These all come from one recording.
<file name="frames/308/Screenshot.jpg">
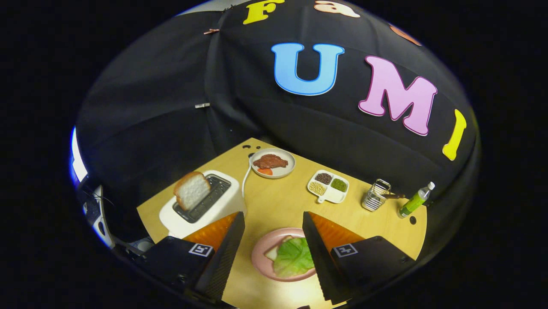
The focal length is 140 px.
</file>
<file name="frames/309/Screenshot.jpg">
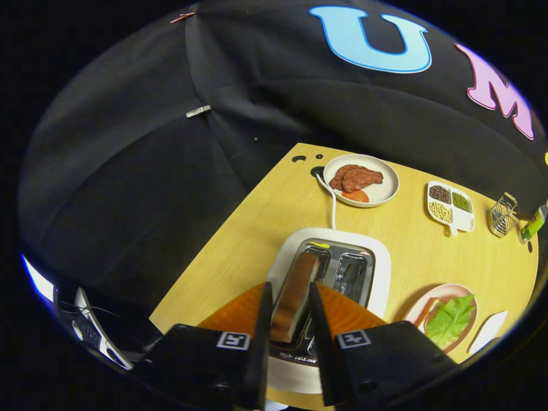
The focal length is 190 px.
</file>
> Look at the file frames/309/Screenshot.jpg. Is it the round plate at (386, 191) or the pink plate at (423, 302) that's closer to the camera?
The pink plate.
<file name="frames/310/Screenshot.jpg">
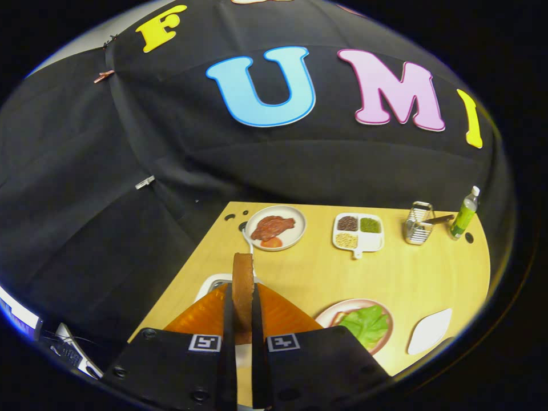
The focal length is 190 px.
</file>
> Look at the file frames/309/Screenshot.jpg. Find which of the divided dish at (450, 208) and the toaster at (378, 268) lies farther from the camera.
The divided dish.
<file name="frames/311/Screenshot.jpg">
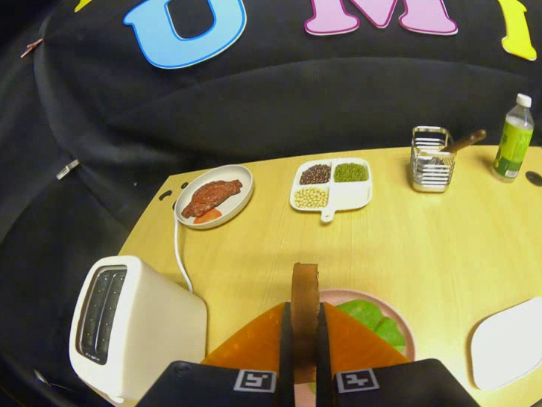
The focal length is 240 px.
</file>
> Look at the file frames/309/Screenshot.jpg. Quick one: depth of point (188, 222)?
69.1cm.
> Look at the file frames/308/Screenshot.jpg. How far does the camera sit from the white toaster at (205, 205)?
25.1cm.
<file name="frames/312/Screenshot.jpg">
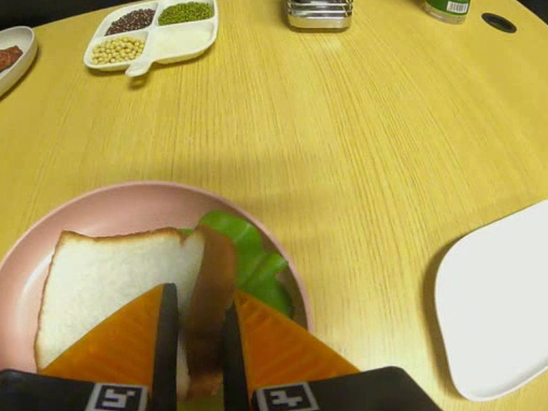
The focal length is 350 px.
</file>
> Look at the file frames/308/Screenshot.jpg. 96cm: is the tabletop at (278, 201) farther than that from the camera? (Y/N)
N.
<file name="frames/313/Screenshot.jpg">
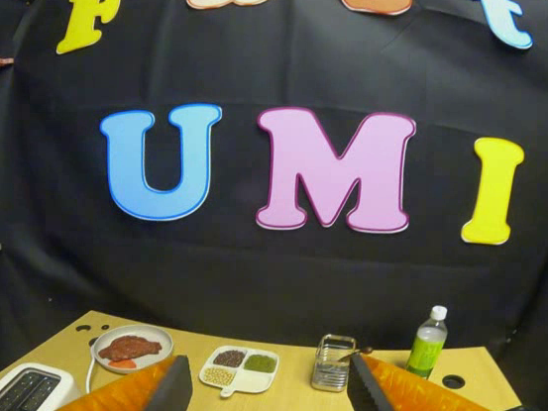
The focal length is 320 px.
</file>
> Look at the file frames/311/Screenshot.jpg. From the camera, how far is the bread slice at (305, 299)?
12.3cm.
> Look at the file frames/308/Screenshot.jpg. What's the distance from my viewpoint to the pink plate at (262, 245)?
31.7cm.
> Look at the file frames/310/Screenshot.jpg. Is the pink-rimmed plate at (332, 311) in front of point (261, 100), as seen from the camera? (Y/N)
Y.
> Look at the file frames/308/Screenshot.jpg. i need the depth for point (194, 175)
25.5cm.
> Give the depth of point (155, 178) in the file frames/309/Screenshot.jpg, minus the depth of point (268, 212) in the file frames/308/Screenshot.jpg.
10.3cm.
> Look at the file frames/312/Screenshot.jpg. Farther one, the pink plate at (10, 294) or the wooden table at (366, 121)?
The wooden table.
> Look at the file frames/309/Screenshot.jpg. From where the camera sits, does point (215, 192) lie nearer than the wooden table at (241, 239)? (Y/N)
N.
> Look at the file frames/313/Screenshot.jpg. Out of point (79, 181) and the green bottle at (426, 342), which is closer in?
The green bottle at (426, 342).
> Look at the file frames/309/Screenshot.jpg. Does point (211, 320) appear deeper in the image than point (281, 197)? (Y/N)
N.
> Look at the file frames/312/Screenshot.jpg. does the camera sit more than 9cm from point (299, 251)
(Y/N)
Y.
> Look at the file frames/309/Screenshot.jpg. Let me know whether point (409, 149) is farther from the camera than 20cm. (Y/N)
Y.
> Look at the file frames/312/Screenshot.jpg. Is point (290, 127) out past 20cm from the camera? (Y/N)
Y.
